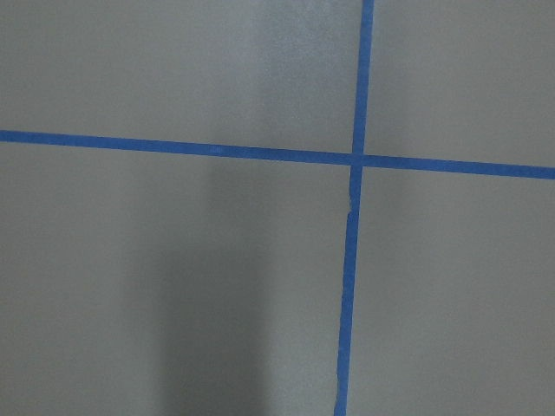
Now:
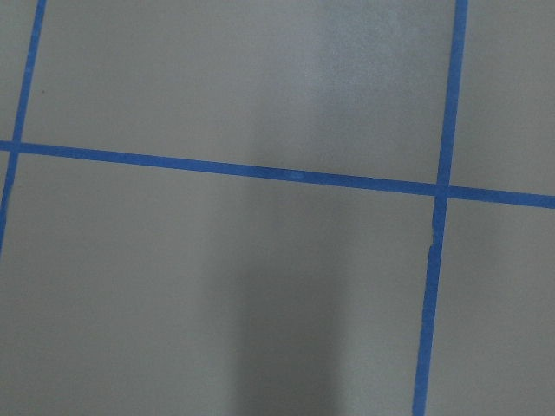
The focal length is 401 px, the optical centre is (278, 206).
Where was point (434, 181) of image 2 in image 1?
[350, 151]
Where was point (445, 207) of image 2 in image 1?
[360, 175]
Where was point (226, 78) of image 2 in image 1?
[141, 53]
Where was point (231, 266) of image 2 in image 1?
[154, 244]
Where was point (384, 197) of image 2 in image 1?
[303, 168]
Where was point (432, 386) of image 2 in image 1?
[354, 347]
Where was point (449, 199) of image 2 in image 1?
[364, 168]
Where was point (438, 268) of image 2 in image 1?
[356, 234]
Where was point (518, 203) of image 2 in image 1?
[426, 168]
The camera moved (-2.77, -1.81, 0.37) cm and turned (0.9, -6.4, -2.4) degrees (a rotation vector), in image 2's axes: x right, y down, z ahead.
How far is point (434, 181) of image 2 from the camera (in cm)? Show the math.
Match in image 1: (350, 151)
Lens distortion: small
Without the rotation = (350, 151) rotated by (-0.9, 6.4, 2.4) degrees = (399, 160)
Parallax in x = 399 - 434 = -35 px
Pixels from centre = 399 - 278 = 121 px
Depth = (focal length * move right - pixels from centre * move ahead) / parallax = (401 * (-2.77) - 121 * 0.37) / (-35) = (-1110.77 - 44.77) / (-35) = -1155.54 / (-35) = 33.0 cm
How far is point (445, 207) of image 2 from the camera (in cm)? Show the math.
Match in image 1: (360, 175)
Lens distortion: small
Without the rotation = (360, 175) rotated by (-0.9, 6.4, 2.4) degrees = (409, 185)
Parallax in x = 409 - 445 = -36 px
Pixels from centre = 409 - 278 = 131 px
Depth = (focal length * move right - pixels from centre * move ahead) / parallax = (401 * (-2.77) - 131 * 0.37) / (-36) = (-1110.77 - 48.47) / (-36) = -1159.24 / (-36) = 32.2 cm
